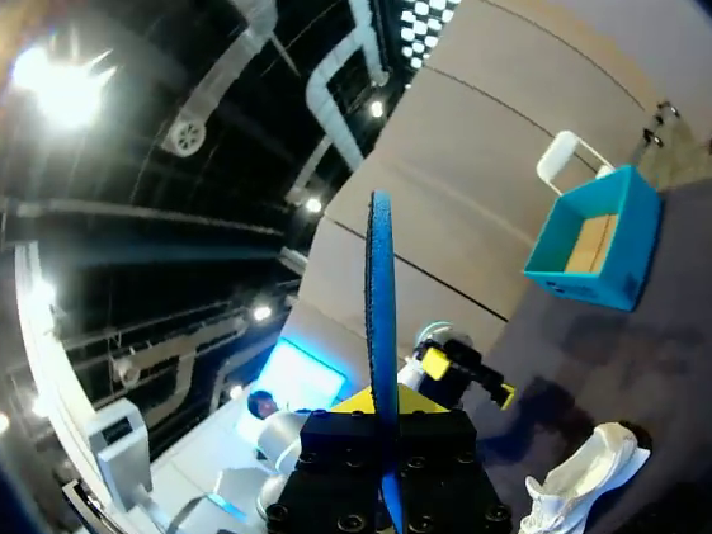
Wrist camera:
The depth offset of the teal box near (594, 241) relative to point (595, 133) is -2.1 ft.
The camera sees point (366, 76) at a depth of 15.6 ft.
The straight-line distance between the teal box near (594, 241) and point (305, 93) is 16.8 ft.
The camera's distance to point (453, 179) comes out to 5.9 ft.
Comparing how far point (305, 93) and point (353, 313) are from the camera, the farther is point (305, 93).
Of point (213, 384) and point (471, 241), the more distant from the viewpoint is point (213, 384).
